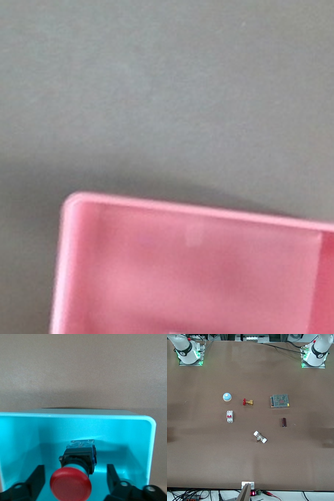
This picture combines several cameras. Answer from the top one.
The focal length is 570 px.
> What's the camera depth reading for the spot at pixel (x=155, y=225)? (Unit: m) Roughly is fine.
Around 0.32 m.
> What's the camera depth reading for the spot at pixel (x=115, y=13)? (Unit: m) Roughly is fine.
Around 0.31 m.
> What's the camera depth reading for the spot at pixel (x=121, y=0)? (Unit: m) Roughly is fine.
Around 0.31 m.
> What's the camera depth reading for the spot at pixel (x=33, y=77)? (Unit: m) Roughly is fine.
Around 0.31 m.
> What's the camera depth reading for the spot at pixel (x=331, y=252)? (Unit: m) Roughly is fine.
Around 0.31 m.
